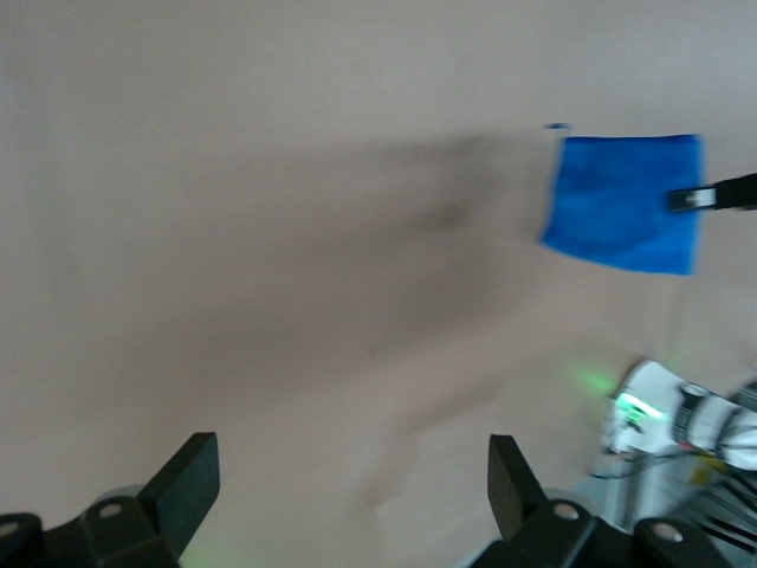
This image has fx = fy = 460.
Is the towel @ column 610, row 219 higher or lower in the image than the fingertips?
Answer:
higher
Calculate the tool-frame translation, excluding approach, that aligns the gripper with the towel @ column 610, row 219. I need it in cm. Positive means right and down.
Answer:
(25.3, -10.8)
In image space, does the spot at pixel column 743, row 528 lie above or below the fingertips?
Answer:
below
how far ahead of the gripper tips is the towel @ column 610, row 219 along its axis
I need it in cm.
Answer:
33.3
